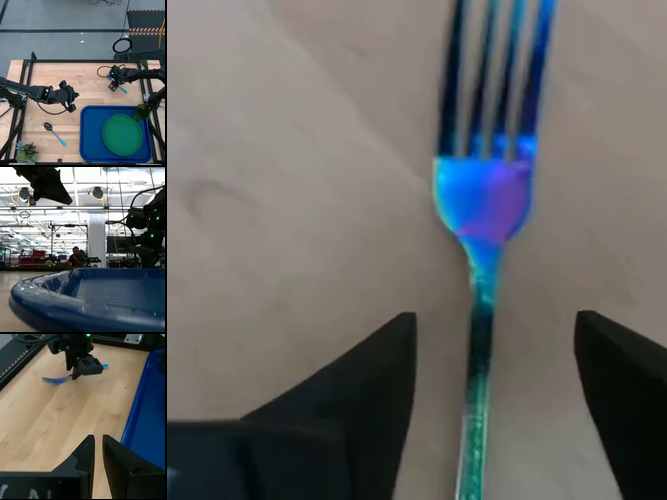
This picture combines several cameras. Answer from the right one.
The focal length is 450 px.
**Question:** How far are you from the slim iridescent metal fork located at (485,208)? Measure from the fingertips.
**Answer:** 29 millimetres

